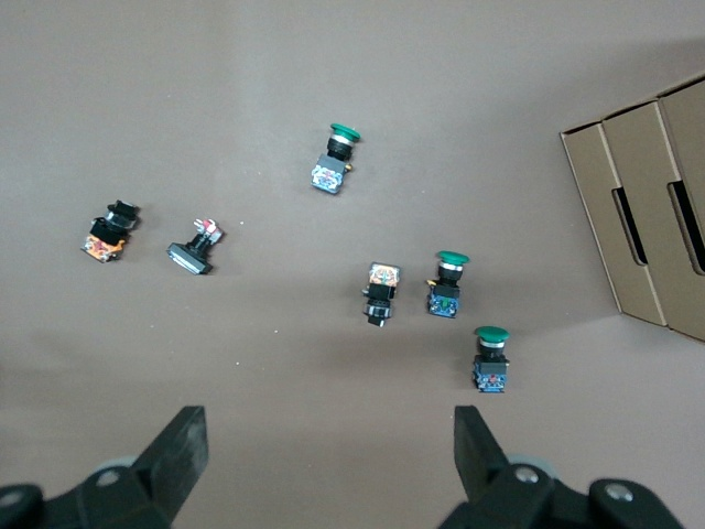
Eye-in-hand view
> what's the real distance the surface at [307, 104] to the green buttons at [441, 288]
Measure in cm.
27.7 centimeters.
> How much distance separates the camera from the surface at [494, 283]? Measure in cm.
54.2 centimeters.
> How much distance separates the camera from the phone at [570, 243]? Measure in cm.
I can't answer that: there isn't a phone in the photo.
> Is the surface at [285, 399] out past 100 centimeters from the camera? Answer yes or no.
No.
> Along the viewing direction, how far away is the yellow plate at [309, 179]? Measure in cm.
I can't tell, because I don't see any yellow plate.
